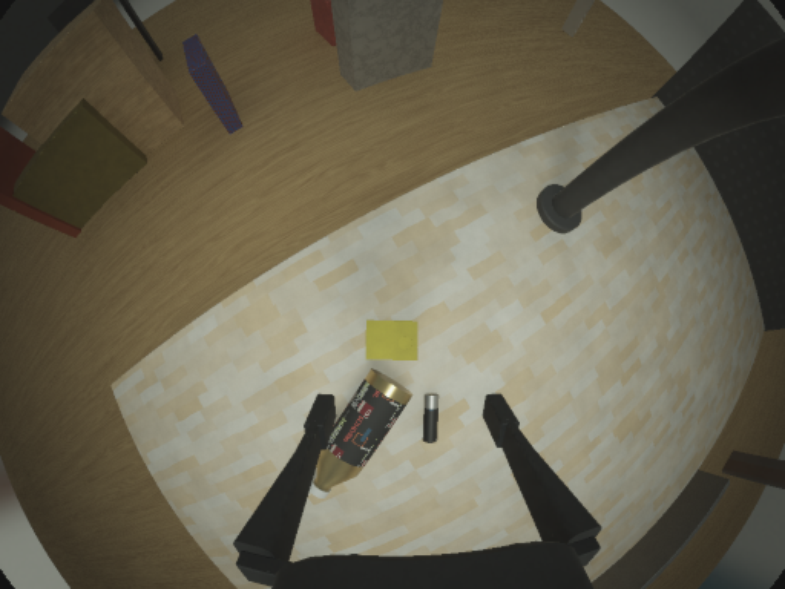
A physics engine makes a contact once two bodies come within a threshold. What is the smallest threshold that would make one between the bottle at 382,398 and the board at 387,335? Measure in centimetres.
1.4
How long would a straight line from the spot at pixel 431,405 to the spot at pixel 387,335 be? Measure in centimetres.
11.6
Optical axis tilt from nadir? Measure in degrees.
9
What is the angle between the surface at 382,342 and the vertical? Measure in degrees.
90
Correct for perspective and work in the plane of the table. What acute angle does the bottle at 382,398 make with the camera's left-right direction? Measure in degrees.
58
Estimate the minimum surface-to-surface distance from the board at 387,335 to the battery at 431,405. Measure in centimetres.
5.0
